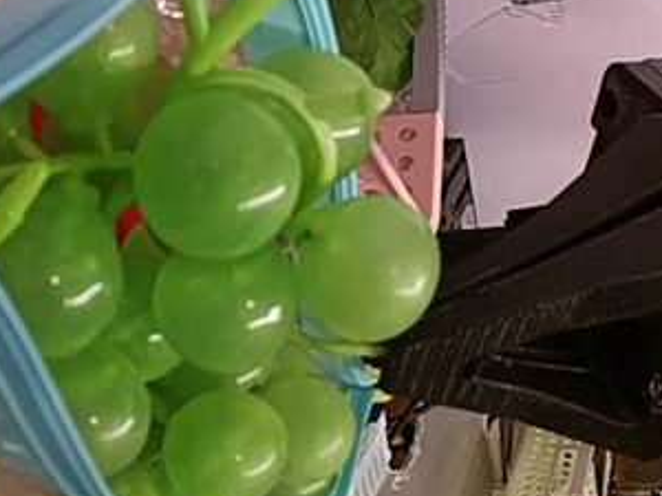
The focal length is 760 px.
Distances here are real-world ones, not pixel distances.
Straight-line distance, the spot at <168, 166> to the spot at <38, 272>: 0.7 in.
From the camera's viewpoint, the farther of the spot at <594, 461> and the spot at <148, 69> is the spot at <594, 461>.
The distance between the lens and the spot at <168, 166> is 2.9 in.
